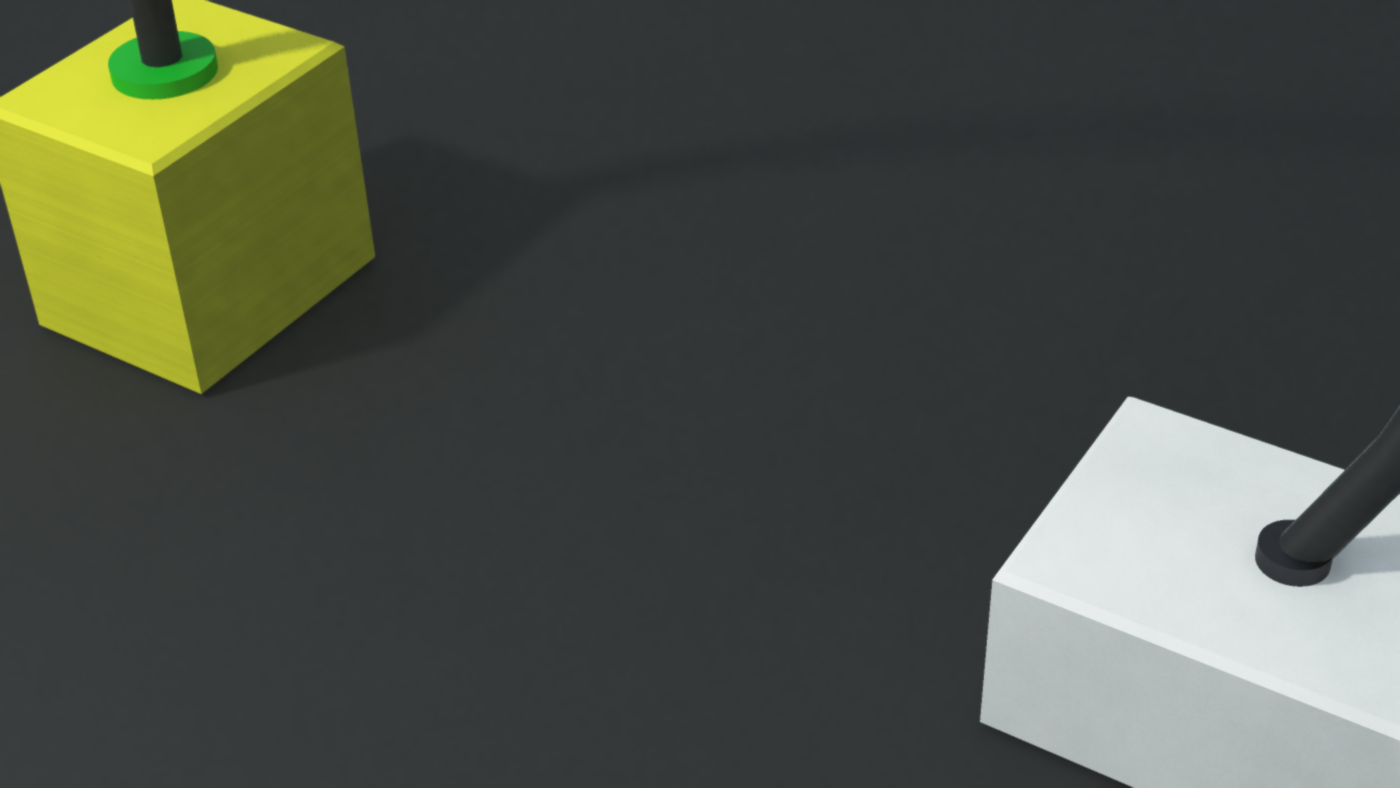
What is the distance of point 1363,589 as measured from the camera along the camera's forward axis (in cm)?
46.6

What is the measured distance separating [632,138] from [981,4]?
0.505 feet

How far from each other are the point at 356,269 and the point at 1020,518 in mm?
223

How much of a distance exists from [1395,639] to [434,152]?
14.71 inches

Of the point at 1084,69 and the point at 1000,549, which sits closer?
the point at 1000,549

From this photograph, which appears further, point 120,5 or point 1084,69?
point 120,5

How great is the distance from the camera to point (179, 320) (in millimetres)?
592

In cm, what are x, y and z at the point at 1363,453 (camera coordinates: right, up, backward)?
(14.3, -1.3, -45.6)

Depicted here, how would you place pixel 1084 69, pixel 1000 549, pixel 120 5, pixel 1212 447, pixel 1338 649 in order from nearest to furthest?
1. pixel 1338 649
2. pixel 1212 447
3. pixel 1000 549
4. pixel 1084 69
5. pixel 120 5

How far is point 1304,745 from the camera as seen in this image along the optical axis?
449 mm

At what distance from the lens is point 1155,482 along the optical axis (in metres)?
0.495

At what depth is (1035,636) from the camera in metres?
0.476

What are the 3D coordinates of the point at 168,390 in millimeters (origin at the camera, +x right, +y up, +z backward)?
(-154, 1, -612)

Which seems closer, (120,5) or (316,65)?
(316,65)

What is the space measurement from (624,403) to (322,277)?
0.106 metres

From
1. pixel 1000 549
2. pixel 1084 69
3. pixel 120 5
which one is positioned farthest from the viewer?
pixel 120 5

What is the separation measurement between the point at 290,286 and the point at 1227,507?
28.6cm

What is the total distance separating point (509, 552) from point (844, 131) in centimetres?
22.7

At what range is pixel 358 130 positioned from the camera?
0.721m

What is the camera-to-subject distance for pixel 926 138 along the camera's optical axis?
0.708 meters

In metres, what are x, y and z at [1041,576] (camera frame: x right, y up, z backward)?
(0.076, -0.041, -0.471)

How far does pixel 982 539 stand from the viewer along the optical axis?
555mm

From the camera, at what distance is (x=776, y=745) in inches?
19.73
